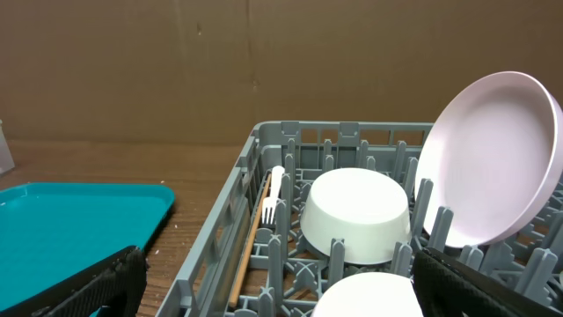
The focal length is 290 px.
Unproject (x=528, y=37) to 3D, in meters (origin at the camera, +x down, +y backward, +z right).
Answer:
(-0.211, -0.498, 0.438)

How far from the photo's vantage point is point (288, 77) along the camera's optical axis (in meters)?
0.578

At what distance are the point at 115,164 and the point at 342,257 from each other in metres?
0.528

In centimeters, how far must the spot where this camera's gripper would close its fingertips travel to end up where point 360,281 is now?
12.0

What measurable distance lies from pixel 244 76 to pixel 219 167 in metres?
0.195

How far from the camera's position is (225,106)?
0.621 metres

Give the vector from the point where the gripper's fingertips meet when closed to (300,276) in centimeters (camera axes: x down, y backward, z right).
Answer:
(8.3, -18.9, 2.2)

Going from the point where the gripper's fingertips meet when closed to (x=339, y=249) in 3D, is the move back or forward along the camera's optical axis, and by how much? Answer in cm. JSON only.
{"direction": "forward", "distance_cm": 13.4}

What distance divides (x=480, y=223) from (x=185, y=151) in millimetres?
542

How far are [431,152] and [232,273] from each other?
29.2 cm

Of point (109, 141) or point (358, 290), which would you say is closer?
point (358, 290)

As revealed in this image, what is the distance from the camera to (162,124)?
65.9 centimetres

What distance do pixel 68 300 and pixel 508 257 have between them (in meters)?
0.396

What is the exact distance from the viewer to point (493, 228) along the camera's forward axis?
26.2 cm

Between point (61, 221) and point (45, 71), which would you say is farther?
point (45, 71)

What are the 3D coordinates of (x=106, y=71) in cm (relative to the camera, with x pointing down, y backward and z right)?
(-18.8, -62.4, -38.1)

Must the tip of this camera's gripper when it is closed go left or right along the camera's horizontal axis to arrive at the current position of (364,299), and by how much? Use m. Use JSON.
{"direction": "right", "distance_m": 0.053}

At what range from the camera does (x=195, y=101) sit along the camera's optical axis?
62.5 cm

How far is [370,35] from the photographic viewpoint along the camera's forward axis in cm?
52.8

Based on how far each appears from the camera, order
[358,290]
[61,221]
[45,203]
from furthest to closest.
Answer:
[45,203], [61,221], [358,290]

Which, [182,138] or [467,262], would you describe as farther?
[182,138]

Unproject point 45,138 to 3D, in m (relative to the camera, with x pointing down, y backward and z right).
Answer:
(-0.048, -0.724, -0.598)

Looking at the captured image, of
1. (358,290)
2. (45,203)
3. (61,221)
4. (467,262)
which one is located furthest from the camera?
(45,203)

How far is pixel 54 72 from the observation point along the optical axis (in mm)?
644

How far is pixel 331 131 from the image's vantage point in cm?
46.3

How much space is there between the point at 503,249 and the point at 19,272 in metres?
0.546

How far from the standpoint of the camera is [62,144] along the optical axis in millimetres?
688
